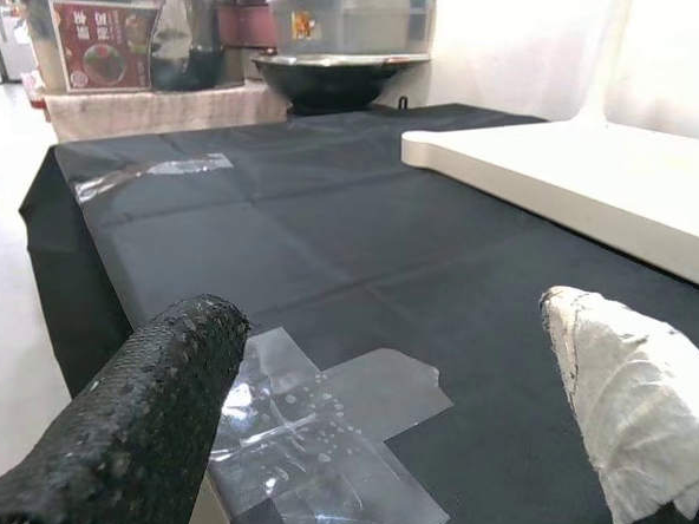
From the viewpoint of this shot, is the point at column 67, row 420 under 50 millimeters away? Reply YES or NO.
NO
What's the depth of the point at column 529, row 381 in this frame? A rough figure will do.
24 centimeters
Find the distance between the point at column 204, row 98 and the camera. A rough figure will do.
118 centimeters
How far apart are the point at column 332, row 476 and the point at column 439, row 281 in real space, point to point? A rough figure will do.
18 centimeters
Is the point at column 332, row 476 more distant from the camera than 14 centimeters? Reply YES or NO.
YES
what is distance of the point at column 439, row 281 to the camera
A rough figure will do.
34 centimeters
